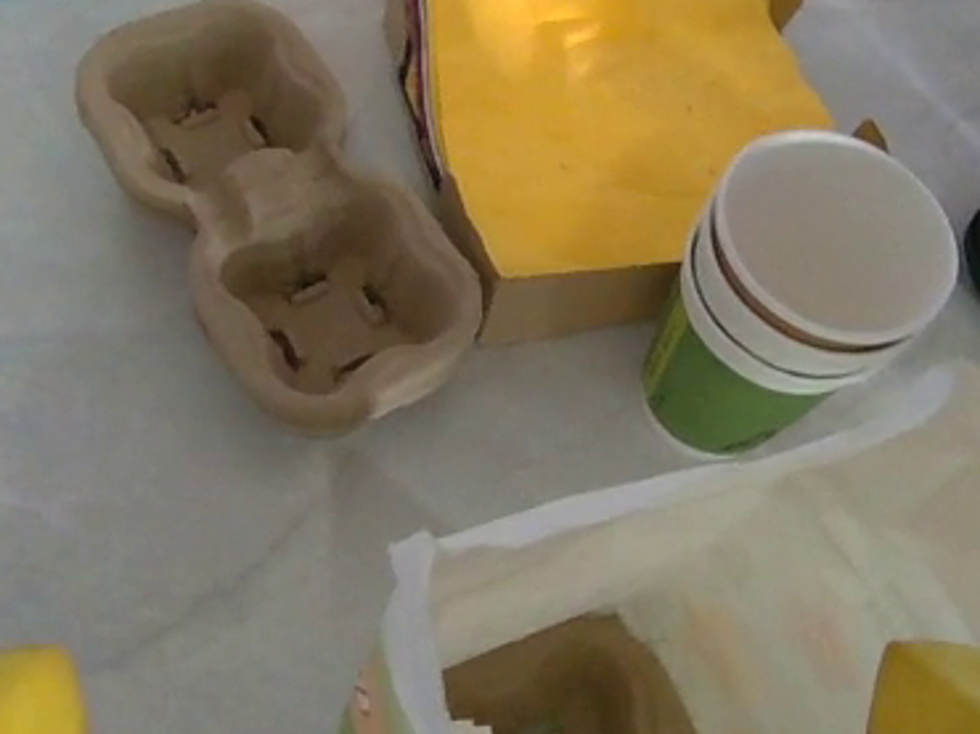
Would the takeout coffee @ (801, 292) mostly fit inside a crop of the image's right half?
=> yes
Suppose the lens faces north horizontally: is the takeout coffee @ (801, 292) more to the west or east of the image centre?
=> east
